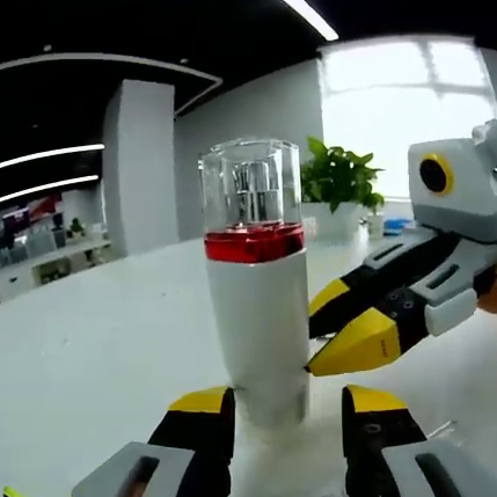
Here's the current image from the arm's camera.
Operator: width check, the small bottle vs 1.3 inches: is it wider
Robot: yes
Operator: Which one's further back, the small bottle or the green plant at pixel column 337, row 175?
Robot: My answer is the green plant.
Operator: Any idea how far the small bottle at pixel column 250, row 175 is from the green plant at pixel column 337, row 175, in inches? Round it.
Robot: It comes to 30 inches.
